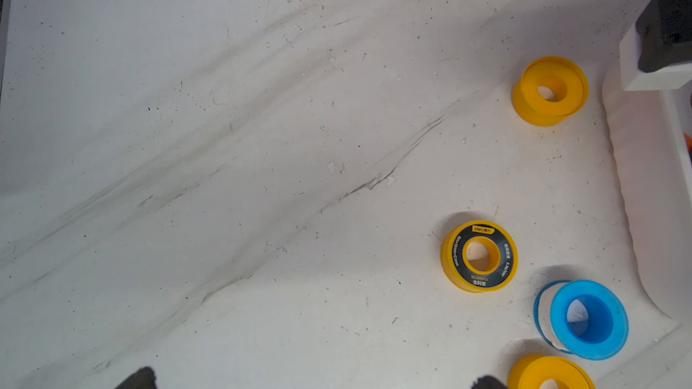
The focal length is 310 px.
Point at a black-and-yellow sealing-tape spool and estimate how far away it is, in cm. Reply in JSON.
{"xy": [473, 280], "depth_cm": 24.5}
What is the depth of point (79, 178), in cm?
31.0
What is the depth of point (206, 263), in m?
0.28
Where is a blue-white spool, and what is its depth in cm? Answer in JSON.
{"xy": [581, 320], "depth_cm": 25.0}
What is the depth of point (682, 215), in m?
0.21
